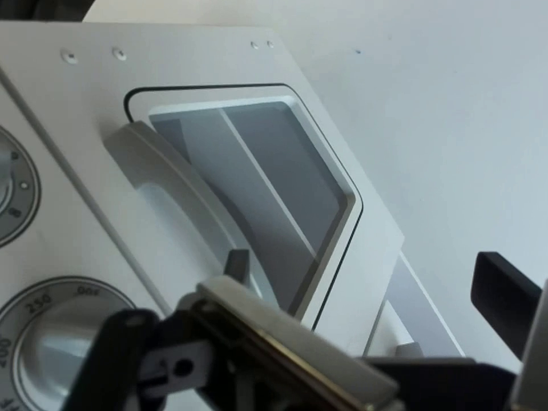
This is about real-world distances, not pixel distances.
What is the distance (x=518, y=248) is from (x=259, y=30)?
35.8cm

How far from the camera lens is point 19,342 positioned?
13.6cm

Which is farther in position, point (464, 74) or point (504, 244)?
point (504, 244)

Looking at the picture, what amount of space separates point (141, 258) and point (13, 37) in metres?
0.109

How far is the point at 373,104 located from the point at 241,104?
0.202 metres

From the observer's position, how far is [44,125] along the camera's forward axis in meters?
0.176

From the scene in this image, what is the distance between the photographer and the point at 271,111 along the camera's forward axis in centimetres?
36.8

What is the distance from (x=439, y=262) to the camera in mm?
497

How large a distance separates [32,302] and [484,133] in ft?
1.401

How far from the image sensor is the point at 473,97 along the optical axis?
1.382ft

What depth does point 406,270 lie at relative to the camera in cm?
44.2

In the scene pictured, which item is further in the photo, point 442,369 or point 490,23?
point 490,23

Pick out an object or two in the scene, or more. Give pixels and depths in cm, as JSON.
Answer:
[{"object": "oven handle", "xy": [185, 194], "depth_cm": 18.8}]

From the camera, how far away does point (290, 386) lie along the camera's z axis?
82 millimetres

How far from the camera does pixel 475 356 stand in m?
0.520

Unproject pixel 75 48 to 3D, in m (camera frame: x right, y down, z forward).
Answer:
(-0.097, -0.077, 0.207)

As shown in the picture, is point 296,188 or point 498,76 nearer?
point 296,188

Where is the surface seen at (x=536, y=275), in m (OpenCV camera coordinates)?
(0.290, 0.077, 0.454)
